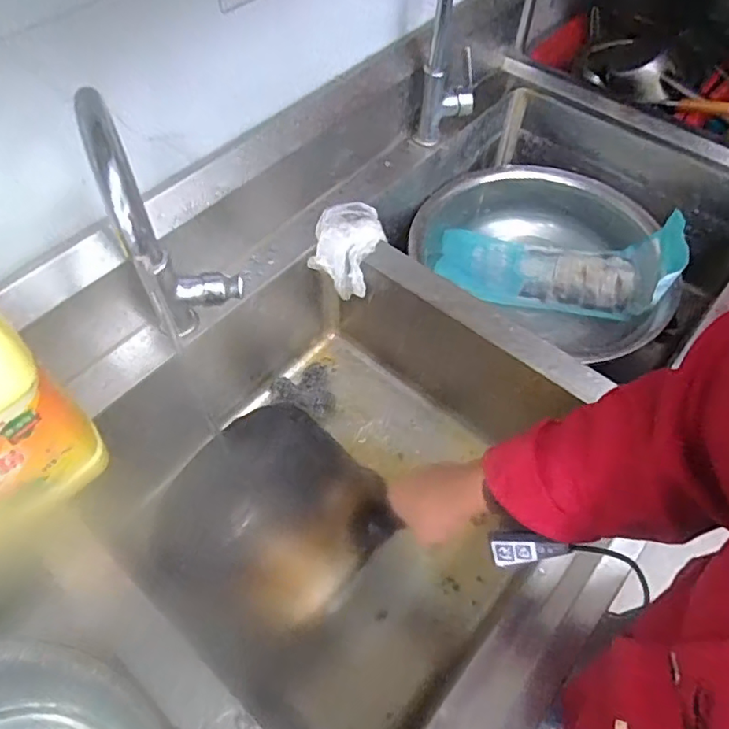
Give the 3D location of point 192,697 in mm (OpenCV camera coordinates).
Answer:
(-165, 319, 533)

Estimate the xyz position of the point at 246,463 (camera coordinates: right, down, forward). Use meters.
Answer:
(-0.128, 0.107, 0.600)

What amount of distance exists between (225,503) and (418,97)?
2.592ft

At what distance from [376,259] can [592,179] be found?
0.560m

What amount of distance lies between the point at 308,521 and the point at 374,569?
0.307 metres

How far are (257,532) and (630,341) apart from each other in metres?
0.668

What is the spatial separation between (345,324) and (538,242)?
42.5 cm

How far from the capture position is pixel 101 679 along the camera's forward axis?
0.631 meters

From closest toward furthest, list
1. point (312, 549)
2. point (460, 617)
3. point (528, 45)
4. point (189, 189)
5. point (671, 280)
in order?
point (312, 549) → point (189, 189) → point (460, 617) → point (671, 280) → point (528, 45)

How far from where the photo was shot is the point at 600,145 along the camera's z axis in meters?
1.097

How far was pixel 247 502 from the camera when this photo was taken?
59.7 cm

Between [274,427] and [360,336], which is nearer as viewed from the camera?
[274,427]

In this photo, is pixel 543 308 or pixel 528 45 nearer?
pixel 543 308

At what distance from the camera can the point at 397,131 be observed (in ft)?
3.218

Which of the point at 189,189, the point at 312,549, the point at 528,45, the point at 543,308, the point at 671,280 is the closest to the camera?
the point at 312,549

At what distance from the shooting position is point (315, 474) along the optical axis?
62.7 centimetres

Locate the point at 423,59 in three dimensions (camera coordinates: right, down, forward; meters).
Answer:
(0.102, -0.529, 0.963)

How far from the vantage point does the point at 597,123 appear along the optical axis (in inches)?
42.78

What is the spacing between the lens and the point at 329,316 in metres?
1.057

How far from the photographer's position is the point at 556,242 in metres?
1.107

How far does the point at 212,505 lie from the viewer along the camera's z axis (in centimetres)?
59.9

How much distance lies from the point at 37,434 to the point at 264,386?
1.633ft

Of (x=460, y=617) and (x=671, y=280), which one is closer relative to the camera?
(x=460, y=617)
